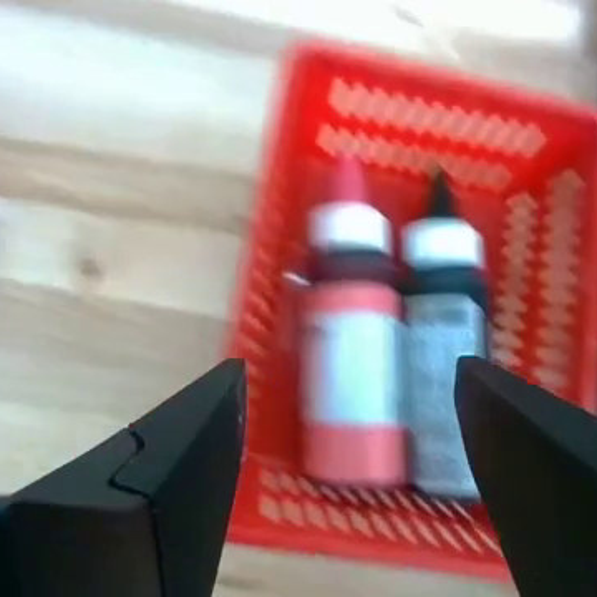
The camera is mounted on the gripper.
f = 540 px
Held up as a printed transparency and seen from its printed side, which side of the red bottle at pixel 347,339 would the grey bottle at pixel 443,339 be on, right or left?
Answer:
Right.
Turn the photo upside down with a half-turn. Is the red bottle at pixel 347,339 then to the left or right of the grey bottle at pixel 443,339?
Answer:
Right.
